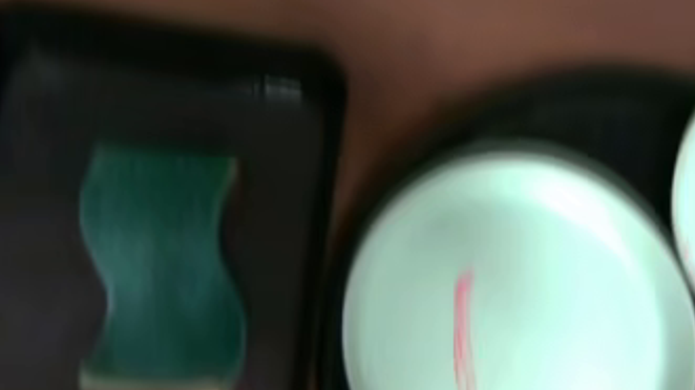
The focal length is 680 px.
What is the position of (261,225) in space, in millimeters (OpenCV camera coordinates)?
(-45, 17, 362)

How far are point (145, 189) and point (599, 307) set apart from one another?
0.796 feet

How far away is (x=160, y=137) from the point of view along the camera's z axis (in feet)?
1.229

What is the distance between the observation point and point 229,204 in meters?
0.365

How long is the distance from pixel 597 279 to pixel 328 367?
0.510 ft

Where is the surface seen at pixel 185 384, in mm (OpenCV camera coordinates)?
(-72, 86, 304)

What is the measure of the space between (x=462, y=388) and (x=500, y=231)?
0.290 ft

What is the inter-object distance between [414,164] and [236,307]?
0.406 ft

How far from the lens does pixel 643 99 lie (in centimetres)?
40.2

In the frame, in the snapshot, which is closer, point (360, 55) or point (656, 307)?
point (656, 307)

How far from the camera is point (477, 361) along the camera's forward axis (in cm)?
34.4

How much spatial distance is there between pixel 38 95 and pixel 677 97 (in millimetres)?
360

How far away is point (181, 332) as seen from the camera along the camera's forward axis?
311 mm

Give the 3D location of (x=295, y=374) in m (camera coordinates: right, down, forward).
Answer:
(-0.026, 0.090, 0.337)

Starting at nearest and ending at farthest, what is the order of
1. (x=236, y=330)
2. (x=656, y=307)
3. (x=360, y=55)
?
(x=236, y=330) < (x=656, y=307) < (x=360, y=55)

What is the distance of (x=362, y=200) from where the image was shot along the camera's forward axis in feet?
1.223

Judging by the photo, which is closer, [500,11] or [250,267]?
[250,267]

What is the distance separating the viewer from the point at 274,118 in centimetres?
38.5

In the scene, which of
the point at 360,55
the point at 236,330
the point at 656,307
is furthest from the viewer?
the point at 360,55

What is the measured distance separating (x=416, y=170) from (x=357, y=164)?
33 millimetres

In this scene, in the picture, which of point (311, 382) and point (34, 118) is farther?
point (34, 118)

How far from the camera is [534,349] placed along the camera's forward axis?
1.145 feet

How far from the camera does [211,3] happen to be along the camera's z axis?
1.333 ft
